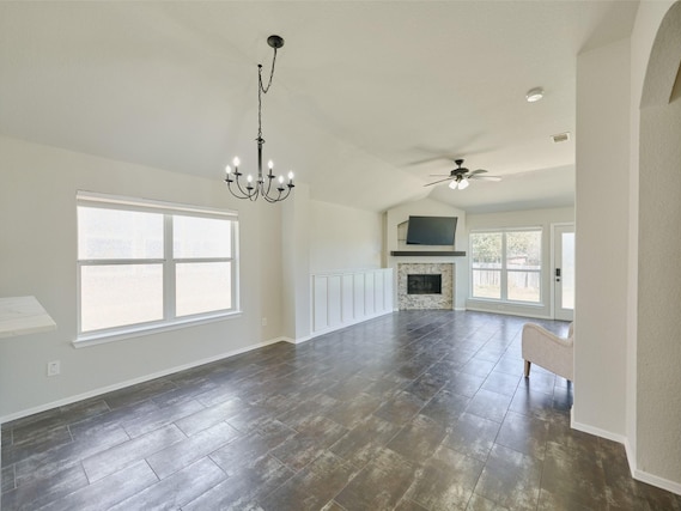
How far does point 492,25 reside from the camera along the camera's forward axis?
208 cm

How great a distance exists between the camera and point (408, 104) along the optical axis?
309cm

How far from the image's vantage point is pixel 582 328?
8.13 feet

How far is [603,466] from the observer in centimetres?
214

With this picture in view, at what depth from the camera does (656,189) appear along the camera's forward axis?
1974mm

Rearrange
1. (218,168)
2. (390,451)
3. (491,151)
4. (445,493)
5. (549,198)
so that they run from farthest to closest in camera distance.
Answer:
(549,198) → (491,151) → (218,168) → (390,451) → (445,493)

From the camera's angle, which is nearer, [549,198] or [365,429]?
[365,429]

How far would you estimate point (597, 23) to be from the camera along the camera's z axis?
212 cm

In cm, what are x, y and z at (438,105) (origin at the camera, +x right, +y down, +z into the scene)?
(97, -150, 313)

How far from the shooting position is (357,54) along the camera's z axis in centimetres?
232

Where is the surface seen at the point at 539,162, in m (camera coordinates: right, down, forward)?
(3.13, -1.48, 5.03)

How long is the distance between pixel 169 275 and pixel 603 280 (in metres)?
4.21

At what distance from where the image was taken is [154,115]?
2.73 metres

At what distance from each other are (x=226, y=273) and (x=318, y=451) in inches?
108

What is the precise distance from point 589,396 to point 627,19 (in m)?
2.66

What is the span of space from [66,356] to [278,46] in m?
3.32

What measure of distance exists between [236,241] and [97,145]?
1876mm

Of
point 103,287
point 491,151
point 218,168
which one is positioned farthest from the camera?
point 491,151

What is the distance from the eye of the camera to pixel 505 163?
198 inches

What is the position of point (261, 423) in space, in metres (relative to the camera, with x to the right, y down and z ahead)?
(-0.67, 1.41, 2.54)

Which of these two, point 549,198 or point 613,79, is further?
point 549,198

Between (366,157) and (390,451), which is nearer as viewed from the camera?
(390,451)

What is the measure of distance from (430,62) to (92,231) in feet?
11.5
